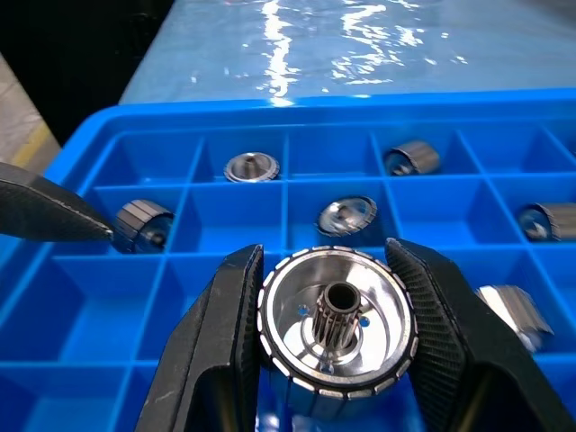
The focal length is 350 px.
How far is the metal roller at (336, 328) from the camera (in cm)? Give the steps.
Physical size: about 3.8 cm
Endpoints: (319, 247), (355, 413)
Size in pixels = sqrt((355 - 319)^2 + (413 - 247)^2) = 170 px
Distance = focal length * physical size / size in pixels = 350 * 3.8 / 170 = 7.8 cm
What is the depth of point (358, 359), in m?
0.076
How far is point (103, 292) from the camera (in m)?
0.172
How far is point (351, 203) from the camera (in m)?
0.186
